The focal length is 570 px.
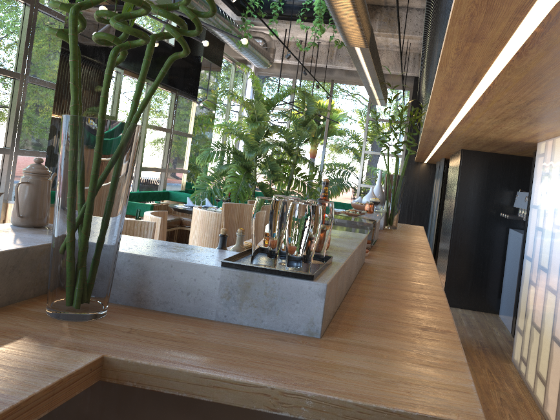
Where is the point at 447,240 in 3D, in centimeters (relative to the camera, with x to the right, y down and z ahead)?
(228, 42, 774)

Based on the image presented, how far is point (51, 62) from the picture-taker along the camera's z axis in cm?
630

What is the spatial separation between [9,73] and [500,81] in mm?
5338

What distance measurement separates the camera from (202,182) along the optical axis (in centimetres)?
1006

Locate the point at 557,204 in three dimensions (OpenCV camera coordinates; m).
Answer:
(2.11, -0.04, 4.23)

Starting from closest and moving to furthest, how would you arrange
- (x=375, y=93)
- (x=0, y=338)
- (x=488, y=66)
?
(x=0, y=338) < (x=488, y=66) < (x=375, y=93)

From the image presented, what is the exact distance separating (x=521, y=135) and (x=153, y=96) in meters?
6.46

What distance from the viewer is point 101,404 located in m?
1.77

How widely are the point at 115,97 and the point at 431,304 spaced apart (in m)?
7.06

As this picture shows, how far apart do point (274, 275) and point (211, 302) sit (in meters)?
0.20

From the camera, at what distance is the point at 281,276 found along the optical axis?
1.64 metres

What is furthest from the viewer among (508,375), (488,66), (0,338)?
(508,375)

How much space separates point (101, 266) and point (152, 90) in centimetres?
47

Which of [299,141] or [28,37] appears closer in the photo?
[28,37]

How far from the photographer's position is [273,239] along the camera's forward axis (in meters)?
1.70

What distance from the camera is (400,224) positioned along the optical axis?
6.16m

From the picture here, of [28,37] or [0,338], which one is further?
[28,37]

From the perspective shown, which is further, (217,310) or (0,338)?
(217,310)

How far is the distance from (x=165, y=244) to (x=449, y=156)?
26.4 ft

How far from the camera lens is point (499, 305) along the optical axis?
7.18 metres

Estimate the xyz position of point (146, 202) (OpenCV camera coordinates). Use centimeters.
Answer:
(-223, -14, 991)

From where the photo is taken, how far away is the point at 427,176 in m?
13.2

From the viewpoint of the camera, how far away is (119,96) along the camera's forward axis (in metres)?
8.36
